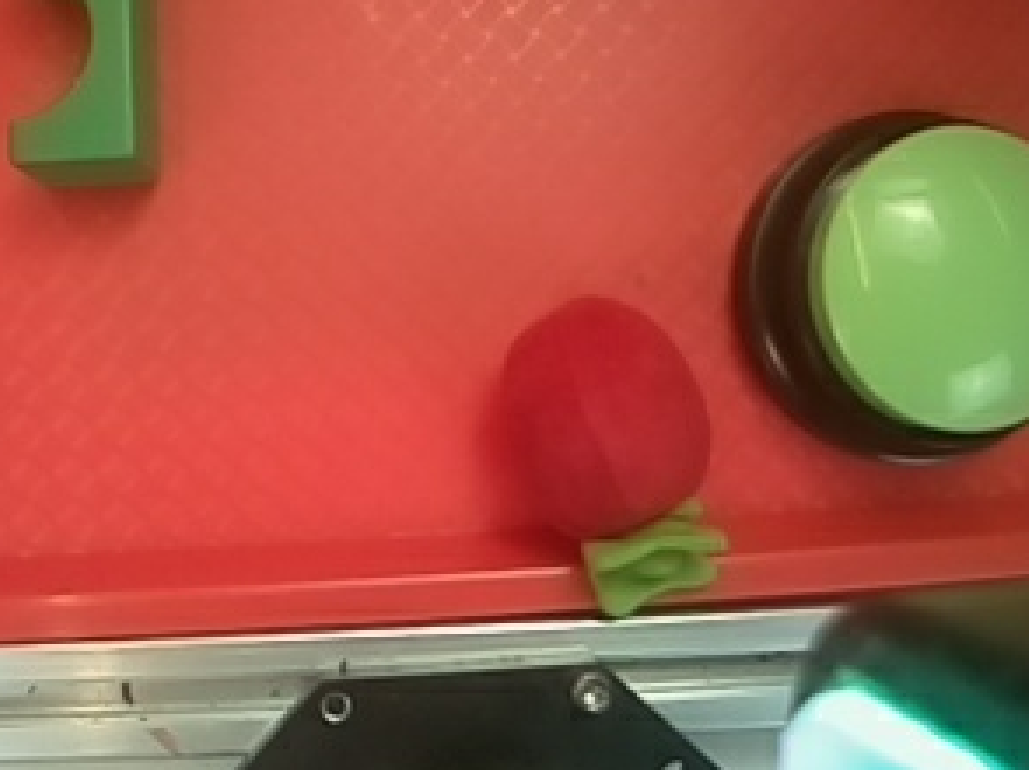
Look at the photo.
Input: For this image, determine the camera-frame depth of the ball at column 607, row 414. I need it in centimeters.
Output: I'd estimate 25.0 centimeters.
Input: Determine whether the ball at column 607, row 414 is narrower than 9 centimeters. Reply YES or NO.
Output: YES.
